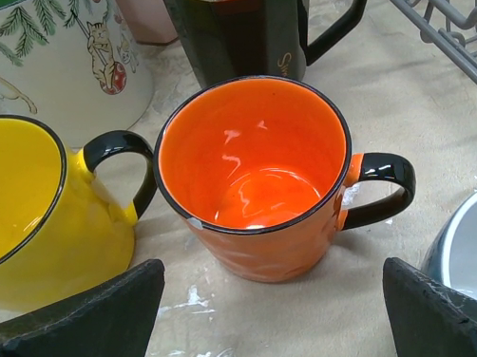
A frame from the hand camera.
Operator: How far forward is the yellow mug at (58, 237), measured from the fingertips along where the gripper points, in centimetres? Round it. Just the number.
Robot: 2
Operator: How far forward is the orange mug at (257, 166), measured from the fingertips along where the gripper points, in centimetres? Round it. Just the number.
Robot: 10
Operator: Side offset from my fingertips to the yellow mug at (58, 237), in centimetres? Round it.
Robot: left 10
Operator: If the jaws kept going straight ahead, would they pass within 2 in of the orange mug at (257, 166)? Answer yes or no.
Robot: yes
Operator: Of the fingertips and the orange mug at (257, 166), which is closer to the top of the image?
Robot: the orange mug at (257, 166)
